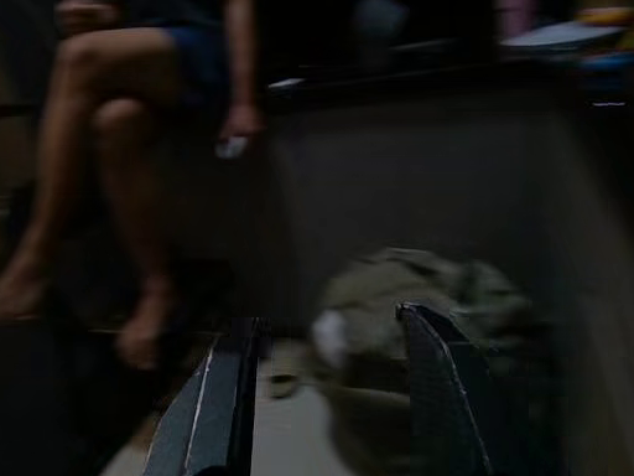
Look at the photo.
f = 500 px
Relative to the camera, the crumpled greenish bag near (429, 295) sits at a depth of 40.7 in.
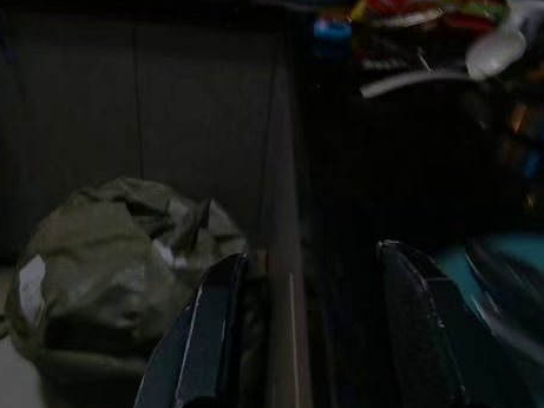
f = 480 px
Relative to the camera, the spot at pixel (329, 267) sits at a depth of 10.0 in.
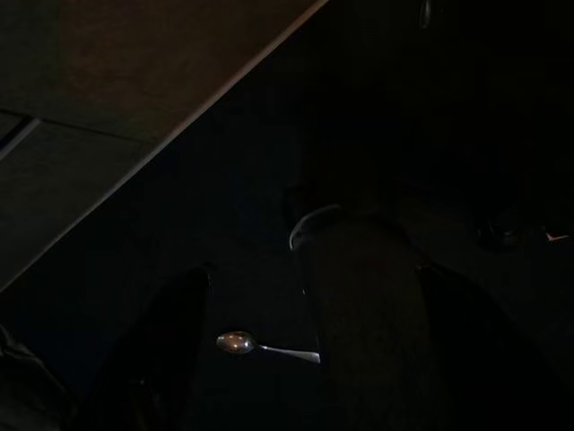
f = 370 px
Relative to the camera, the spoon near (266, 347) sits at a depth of 26.9 in.
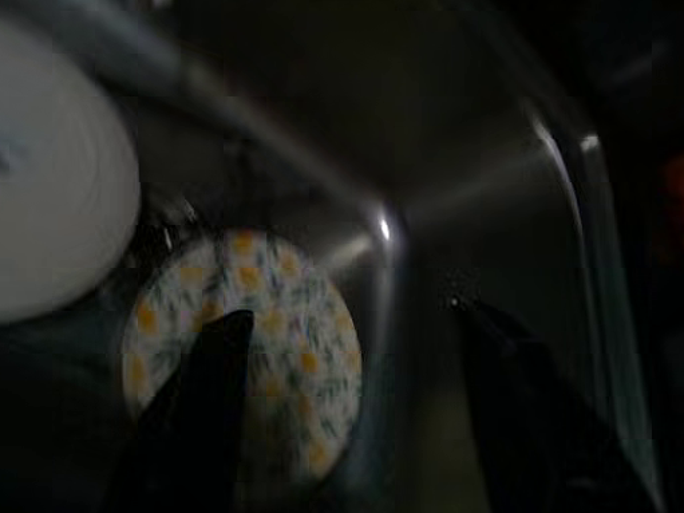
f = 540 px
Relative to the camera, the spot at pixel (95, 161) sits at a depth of 13.4 in.
